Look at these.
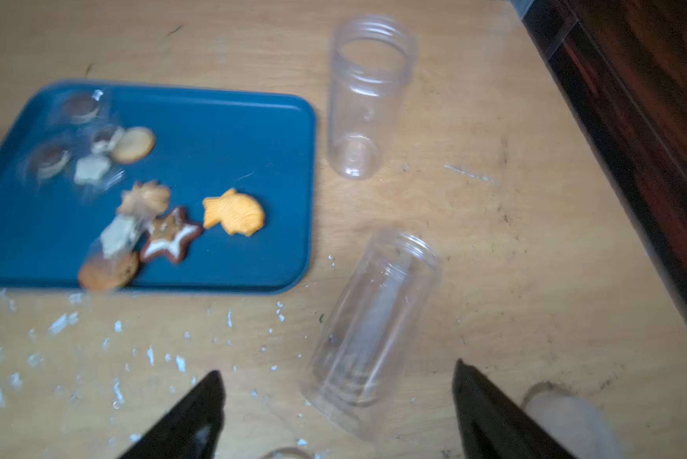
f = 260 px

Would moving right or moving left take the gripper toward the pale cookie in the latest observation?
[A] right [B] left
B
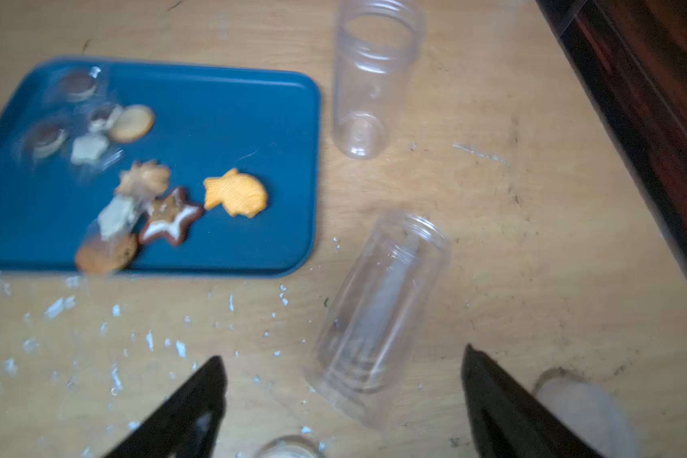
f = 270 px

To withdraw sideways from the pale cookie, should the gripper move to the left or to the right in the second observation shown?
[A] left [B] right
B
